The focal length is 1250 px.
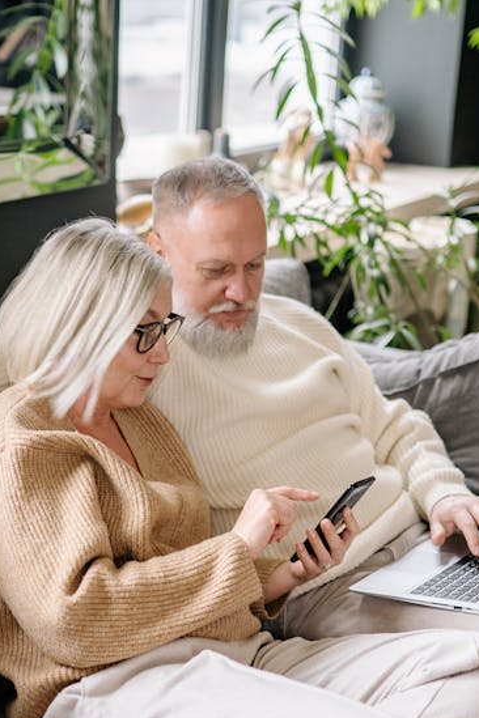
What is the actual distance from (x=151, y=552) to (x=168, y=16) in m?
2.33

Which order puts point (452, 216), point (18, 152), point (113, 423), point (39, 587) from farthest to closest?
point (452, 216) > point (18, 152) > point (113, 423) > point (39, 587)

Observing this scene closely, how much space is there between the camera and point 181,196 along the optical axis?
6.74 feet

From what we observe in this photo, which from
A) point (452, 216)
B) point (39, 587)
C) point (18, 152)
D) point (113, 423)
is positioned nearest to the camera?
point (39, 587)

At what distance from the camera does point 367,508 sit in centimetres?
205

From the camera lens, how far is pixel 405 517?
2089 mm

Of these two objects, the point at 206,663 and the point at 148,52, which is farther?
the point at 148,52

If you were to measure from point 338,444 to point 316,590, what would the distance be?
280 millimetres

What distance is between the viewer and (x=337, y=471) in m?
2.06

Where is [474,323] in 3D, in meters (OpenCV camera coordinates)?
(0.69, -0.10, 3.70)

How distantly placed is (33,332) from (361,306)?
155cm

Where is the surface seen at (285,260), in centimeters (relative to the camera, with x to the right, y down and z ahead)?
(9, -20, 256)

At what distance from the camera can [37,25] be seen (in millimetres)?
2441

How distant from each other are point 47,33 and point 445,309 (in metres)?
1.55

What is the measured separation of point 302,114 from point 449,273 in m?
0.84

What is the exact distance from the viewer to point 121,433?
1849 millimetres

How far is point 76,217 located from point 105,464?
1144 mm

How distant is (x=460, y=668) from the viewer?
5.31 ft

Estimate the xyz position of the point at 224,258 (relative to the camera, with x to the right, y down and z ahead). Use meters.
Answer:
(-0.02, -0.16, 2.02)

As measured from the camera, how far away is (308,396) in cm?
211

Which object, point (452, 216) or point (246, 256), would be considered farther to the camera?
point (452, 216)

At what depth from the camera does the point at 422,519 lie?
216 centimetres
